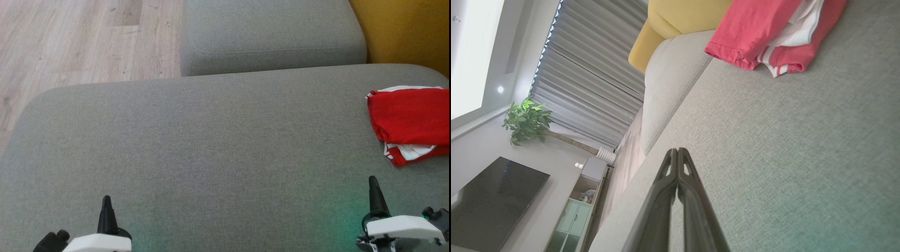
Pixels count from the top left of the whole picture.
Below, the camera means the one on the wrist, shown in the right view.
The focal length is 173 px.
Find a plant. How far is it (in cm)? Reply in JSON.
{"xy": [526, 121], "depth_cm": 277.4}
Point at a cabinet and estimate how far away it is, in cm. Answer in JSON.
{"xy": [577, 210], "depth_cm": 216.7}
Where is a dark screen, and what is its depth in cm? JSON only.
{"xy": [489, 199], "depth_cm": 188.2}
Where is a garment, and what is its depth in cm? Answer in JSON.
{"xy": [766, 32], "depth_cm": 16.5}
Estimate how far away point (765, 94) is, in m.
0.184
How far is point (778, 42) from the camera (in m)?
0.167
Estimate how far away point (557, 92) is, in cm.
347.2
